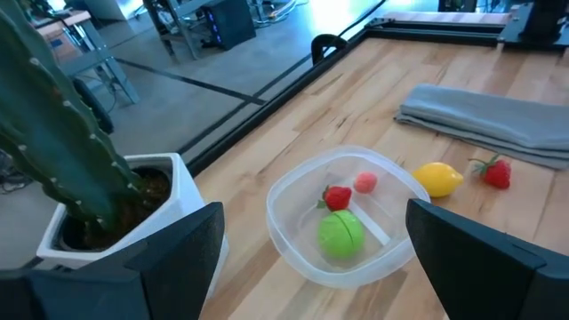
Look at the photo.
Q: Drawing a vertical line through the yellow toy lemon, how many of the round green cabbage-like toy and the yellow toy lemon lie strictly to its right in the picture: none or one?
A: None
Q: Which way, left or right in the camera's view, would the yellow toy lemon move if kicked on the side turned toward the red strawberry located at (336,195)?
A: Right
